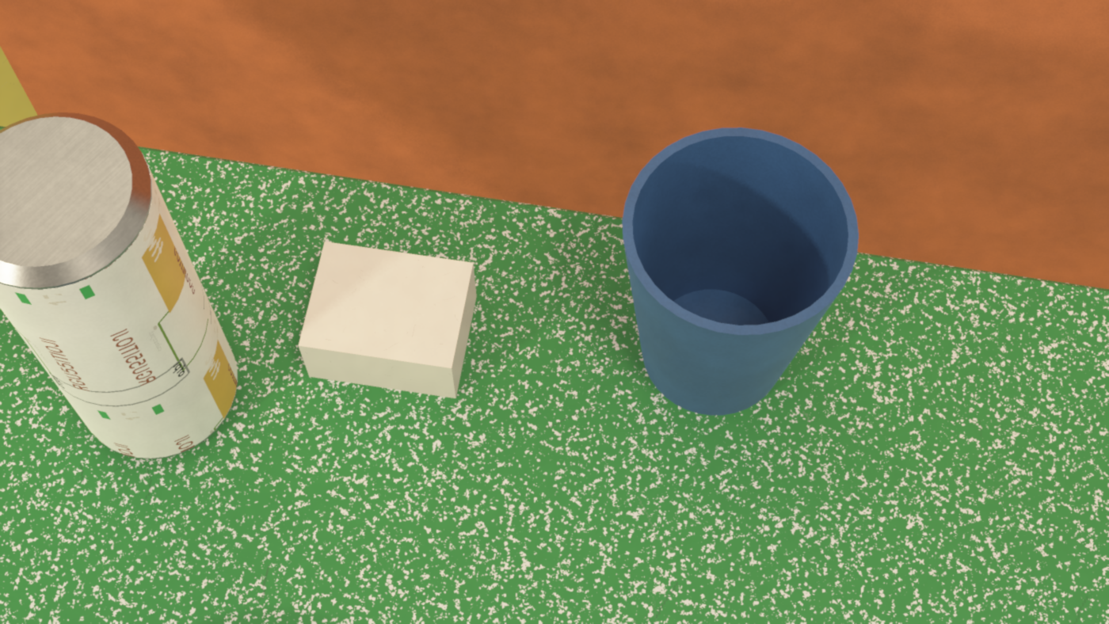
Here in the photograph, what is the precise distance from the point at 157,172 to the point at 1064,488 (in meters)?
0.33

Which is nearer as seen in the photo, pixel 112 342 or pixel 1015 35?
pixel 112 342

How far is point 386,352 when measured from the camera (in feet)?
1.66

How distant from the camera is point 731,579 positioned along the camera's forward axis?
0.50 metres

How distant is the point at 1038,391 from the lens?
528mm

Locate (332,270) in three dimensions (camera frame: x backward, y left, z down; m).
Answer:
(-0.519, 0.074, -0.014)

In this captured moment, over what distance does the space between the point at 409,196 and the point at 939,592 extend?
22.7cm

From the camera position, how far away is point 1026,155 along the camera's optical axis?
84.5 centimetres

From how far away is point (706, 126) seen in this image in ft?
2.86

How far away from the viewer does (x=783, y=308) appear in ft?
1.71

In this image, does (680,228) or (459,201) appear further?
(459,201)

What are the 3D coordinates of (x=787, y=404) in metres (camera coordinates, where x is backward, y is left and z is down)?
(-0.526, -0.078, 0.031)

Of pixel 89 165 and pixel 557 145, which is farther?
pixel 557 145

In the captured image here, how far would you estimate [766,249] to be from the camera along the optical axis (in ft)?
1.68

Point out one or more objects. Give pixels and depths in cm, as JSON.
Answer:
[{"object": "cup", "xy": [733, 262], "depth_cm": 52.5}, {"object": "block", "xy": [389, 319], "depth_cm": 51.1}]

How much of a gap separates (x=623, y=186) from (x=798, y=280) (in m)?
0.45

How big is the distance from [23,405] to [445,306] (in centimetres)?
14.7

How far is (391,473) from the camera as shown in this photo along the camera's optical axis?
51.5 cm
